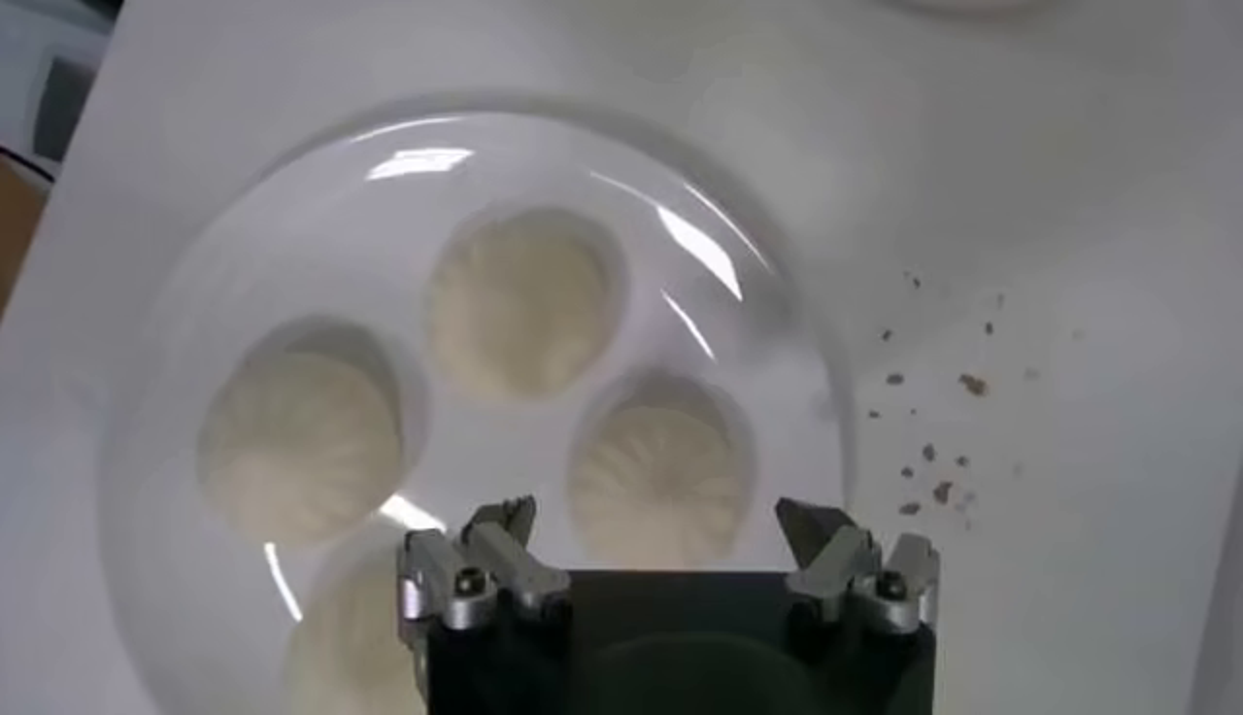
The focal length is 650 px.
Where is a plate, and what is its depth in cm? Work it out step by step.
Position in the image: (300, 276)
Edges: (102, 481), (791, 289)
Size in pixels = sqrt((791 - 102)**2 + (481 - 289)**2) = 715 px
Actual size ~ 31.1 cm
Depth = focal length * actual size / size in pixels = 650 * 31.1 / 715 = 28.3 cm
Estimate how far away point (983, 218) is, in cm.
32.4
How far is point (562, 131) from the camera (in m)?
0.283
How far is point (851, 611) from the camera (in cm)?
15.4
